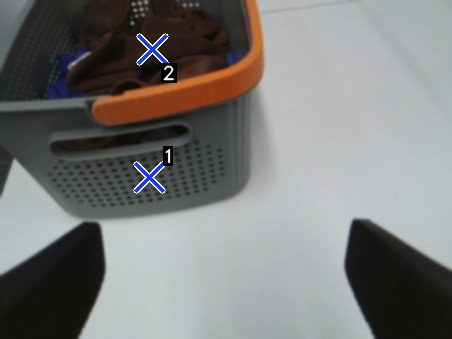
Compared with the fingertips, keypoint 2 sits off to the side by 8.3 centimetres to the left.
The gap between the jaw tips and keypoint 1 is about 24.4 centimetres.
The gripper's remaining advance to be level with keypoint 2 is 34.3 centimetres.
